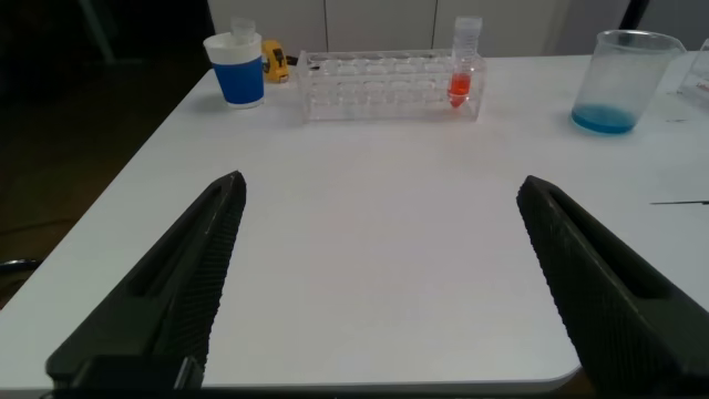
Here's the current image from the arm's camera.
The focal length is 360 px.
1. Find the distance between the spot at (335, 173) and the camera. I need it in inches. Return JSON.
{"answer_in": 15.4}
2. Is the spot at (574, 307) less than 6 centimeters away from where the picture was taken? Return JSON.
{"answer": false}
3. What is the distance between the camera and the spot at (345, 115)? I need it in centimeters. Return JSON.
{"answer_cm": 48.0}
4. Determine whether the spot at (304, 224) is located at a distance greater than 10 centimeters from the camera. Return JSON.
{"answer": true}
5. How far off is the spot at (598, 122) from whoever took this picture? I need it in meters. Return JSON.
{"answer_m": 0.431}
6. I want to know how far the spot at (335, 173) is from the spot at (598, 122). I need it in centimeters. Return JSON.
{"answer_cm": 32.7}
